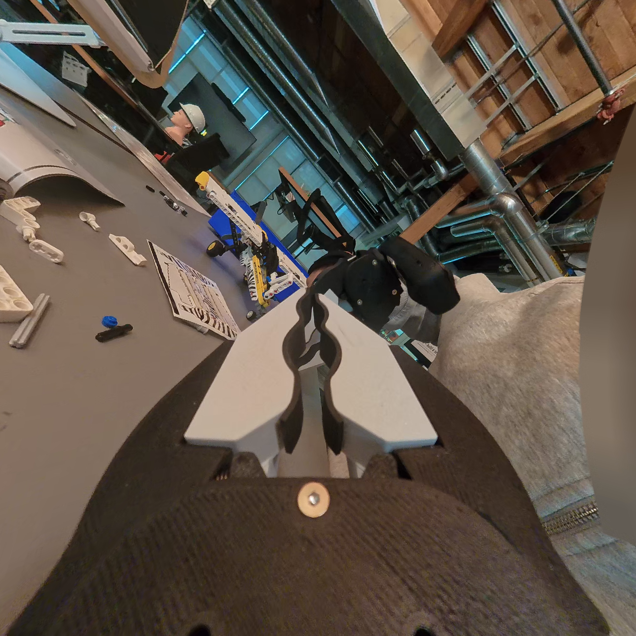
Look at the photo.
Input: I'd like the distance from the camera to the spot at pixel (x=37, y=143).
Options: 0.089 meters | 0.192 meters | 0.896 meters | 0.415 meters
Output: 0.192 meters
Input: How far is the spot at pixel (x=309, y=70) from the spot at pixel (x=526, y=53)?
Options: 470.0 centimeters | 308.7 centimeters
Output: 308.7 centimeters
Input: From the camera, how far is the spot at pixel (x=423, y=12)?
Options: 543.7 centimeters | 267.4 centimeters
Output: 267.4 centimeters
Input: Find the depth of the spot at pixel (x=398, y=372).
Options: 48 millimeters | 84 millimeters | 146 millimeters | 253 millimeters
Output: 84 millimeters
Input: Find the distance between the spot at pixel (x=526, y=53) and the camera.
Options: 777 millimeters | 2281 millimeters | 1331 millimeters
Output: 2281 millimeters
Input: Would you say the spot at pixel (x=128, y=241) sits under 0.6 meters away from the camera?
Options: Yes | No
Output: Yes
